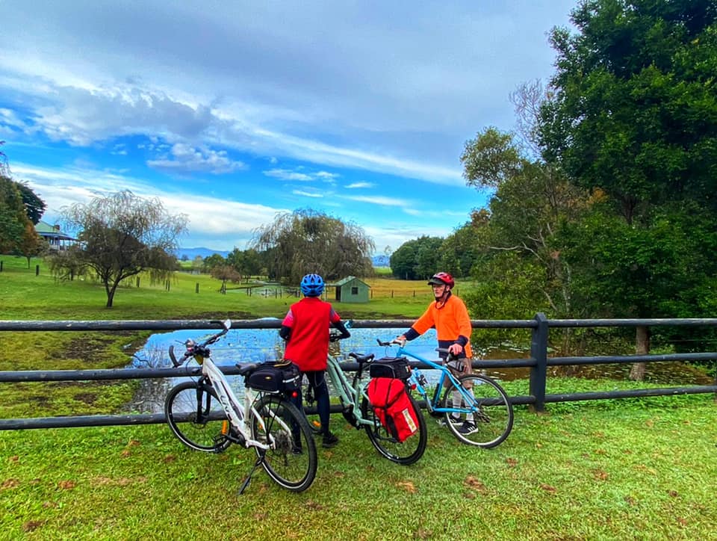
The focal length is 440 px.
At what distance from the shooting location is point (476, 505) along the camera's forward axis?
3168mm

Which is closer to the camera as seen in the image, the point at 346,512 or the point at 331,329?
the point at 346,512

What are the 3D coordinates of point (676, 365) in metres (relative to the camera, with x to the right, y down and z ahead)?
(11.61, 3.45, 16.14)

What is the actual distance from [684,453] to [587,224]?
1218 centimetres

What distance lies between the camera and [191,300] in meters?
33.9

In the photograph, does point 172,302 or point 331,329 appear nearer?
point 331,329

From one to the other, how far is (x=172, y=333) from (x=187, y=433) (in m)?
18.2

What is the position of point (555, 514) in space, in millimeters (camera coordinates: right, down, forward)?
(1372, 1700, 3080)

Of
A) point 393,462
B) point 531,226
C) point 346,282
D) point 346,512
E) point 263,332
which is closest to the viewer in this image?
point 346,512

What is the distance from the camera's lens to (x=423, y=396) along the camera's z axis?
15.1 ft

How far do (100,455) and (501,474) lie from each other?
11.1 feet

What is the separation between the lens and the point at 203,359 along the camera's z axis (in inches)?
150

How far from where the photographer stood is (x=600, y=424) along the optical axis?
16.0 feet

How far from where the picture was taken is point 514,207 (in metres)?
19.7

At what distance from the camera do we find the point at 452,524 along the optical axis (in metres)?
2.95

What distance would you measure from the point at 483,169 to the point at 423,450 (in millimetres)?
18816

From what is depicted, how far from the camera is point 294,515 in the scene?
2984mm

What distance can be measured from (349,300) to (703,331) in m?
27.4

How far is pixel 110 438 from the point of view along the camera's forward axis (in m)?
4.13

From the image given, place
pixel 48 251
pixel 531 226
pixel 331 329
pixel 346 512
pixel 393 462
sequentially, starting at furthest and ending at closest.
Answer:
pixel 48 251, pixel 531 226, pixel 331 329, pixel 393 462, pixel 346 512

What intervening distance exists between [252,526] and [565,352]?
17.2 m

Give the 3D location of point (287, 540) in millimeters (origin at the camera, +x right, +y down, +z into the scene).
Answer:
(-439, 1663, 2721)

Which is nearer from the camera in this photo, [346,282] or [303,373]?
[303,373]
